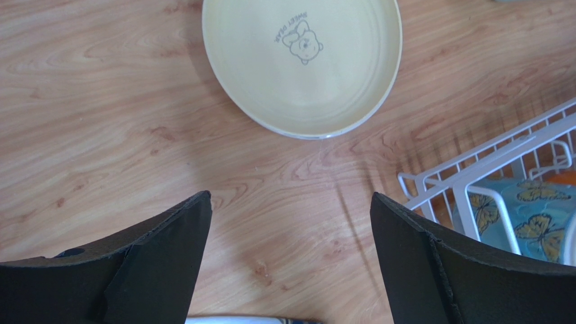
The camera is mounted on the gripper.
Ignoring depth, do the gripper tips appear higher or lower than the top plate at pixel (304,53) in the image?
In the image, the gripper tips appear lower than the top plate at pixel (304,53).
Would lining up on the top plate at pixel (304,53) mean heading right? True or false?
true
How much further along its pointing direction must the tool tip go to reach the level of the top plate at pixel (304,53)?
Counting only the direction the gripper points, the top plate at pixel (304,53) is ahead of the jaw tips by 20.1 cm.
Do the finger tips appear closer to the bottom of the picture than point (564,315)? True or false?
False.
